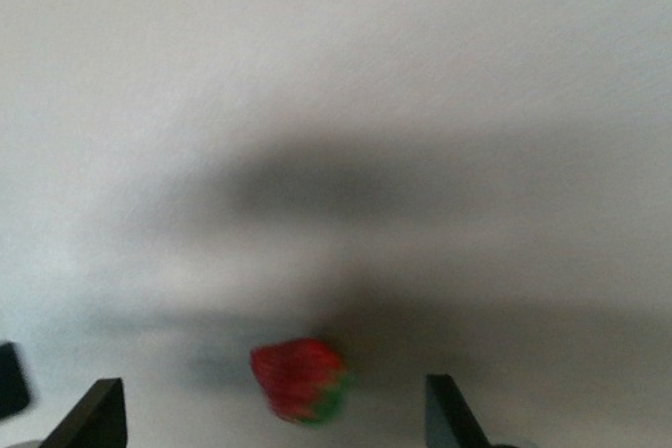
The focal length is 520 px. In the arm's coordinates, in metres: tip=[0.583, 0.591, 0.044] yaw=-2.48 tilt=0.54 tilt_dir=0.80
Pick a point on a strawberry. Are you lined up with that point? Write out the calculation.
Strawberry: pixel (302, 379)
Spot straight below the gripper: (341, 331)
Error right in the image ≈ -0.009 m
Error up in the image ≈ -0.017 m
Image right, in the arm's axes = (cos(yaw), sin(yaw)) = (cos(-2.48), sin(-2.48)) = (-0.789, -0.614)
Image up, in the arm's axes = (-sin(yaw), cos(yaw)) = (0.614, -0.789)
Move = error right * image right + error up * image up = -0.009 * (-0.789, -0.614) + (-0.017) * (0.614, -0.789) = (-0.003, 0.019) m
Goal = tip + move = (0.583, 0.591) + (-0.003, 0.019) = (0.580, 0.610) m
Distance to move = sqrt((-0.003)^2 + 0.019^2) = 0.019 m
Lined up (within 0.02 m)? 0.019 < 0.02, so yes
